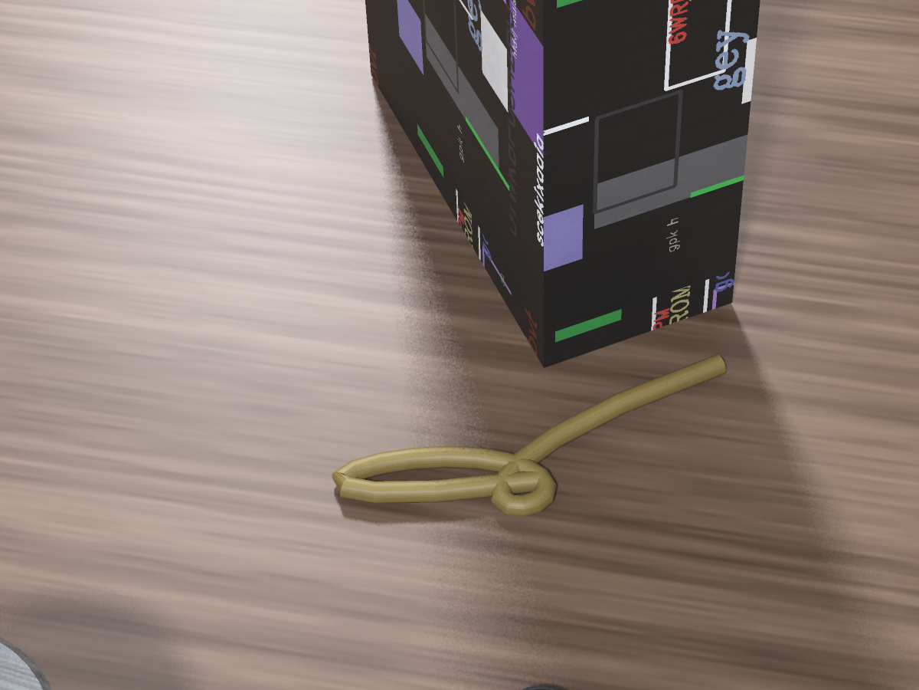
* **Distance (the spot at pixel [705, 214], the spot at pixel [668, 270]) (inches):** 0.9
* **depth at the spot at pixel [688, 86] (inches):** 24.6
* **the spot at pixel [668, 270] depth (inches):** 26.7
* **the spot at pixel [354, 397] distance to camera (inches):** 27.0
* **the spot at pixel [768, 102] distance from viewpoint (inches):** 30.0
